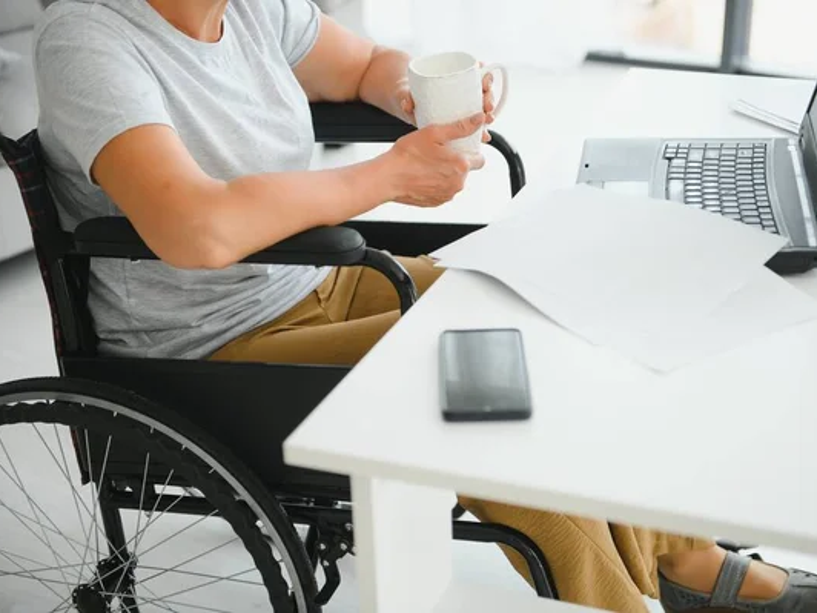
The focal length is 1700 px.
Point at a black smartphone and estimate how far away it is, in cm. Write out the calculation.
Position in the image: (484, 375)
Edge pixels: (455, 331), (510, 420)
Span in the image = sqrt((510 - 455)^2 + (420 - 331)^2) = 105 px
True span ≈ 10.0 cm
Distance from the camera = focal length * true span / span in the image = 1700 * 10.0 / 105 = 161.9 cm
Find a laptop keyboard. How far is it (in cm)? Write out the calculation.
Position in the image: (722, 180)
Edge pixels: (664, 154), (771, 203)
Span in the image = sqrt((771 - 664)^2 + (203 - 154)^2) = 118 px
True span ≈ 14.2 cm
Distance from the camera = focal length * true span / span in the image = 1700 * 14.2 / 118 = 204.6 cm
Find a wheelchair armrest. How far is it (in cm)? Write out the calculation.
Position in the image: (277, 254)
Edge pixels: (74, 238), (363, 251)
Span in the image = sqrt((363 - 74)^2 + (251 - 238)^2) = 289 px
True span ≈ 32.3 cm
Distance from the camera = focal length * true span / span in the image = 1700 * 32.3 / 289 = 190.0 cm
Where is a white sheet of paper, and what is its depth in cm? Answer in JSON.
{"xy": [694, 338], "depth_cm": 170.6}
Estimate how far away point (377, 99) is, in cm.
235.2
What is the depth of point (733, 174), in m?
2.058
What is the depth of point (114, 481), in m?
2.113
